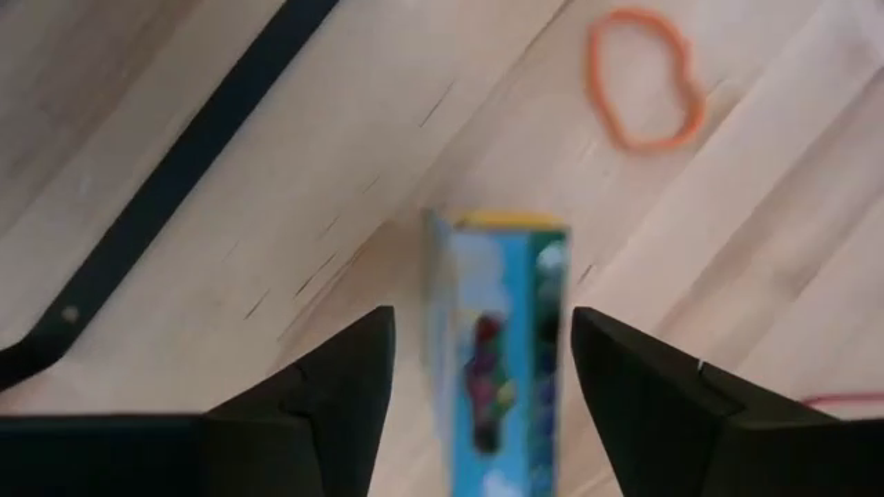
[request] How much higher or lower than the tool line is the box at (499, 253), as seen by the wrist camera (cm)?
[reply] Up: 2.1 centimetres.
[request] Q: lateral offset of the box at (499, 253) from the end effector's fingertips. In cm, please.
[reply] Right: 0.2 centimetres.
